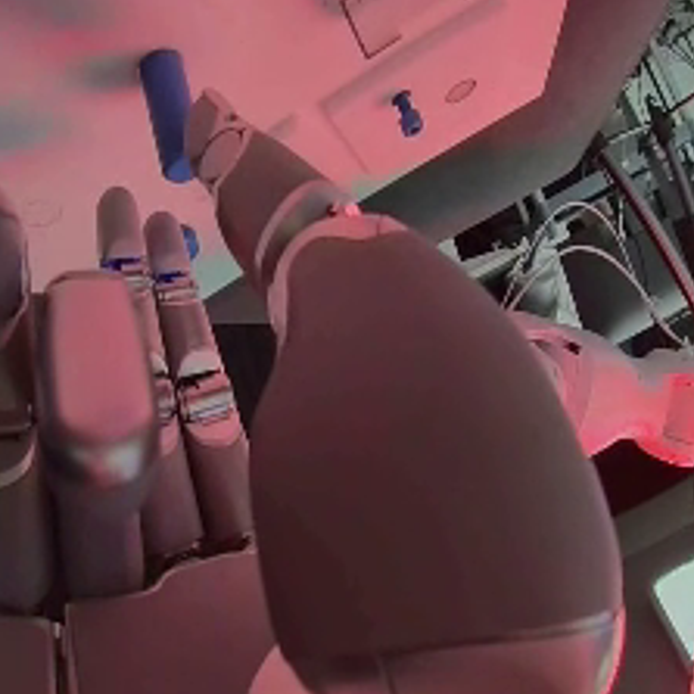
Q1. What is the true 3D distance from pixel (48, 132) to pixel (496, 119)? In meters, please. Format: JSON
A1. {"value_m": 0.338}

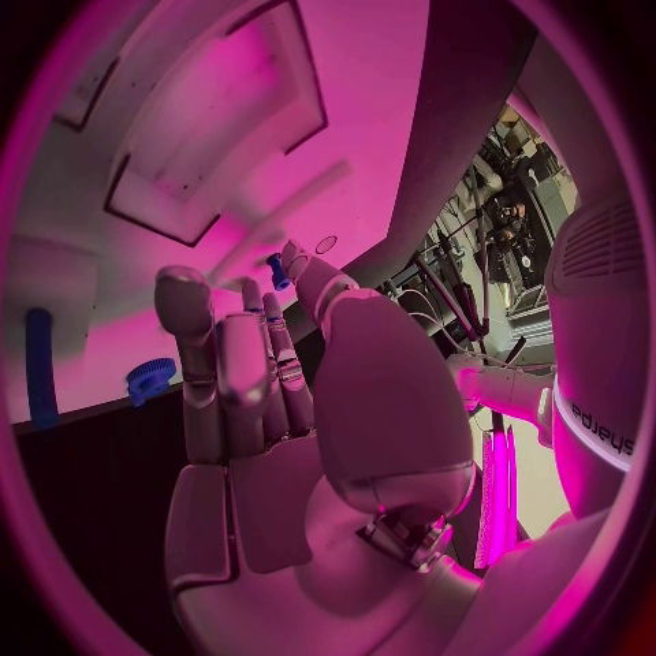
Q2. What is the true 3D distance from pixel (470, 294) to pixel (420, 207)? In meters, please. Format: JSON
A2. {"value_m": 0.503}

